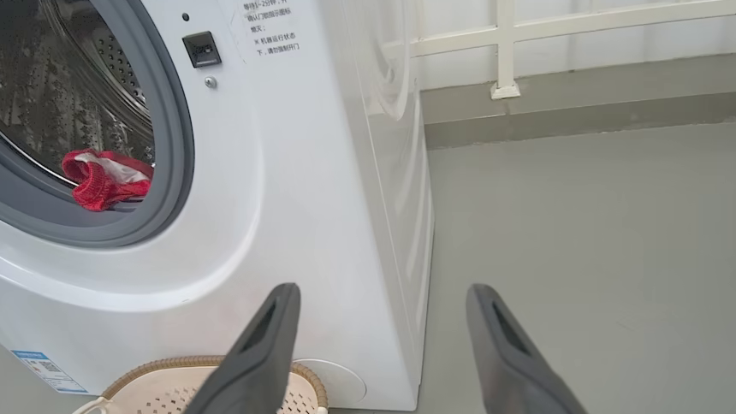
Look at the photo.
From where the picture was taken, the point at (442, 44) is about 123.8 centimeters away.
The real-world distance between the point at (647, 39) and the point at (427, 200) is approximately 94.5 centimeters.
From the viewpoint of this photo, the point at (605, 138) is 107.2 centimeters away.
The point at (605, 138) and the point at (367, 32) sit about 91.8 centimeters from each other.
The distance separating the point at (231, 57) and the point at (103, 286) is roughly 34.5 centimeters.
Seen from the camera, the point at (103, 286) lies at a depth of 49.1 centimeters.
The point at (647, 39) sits 122.3 centimeters from the camera.
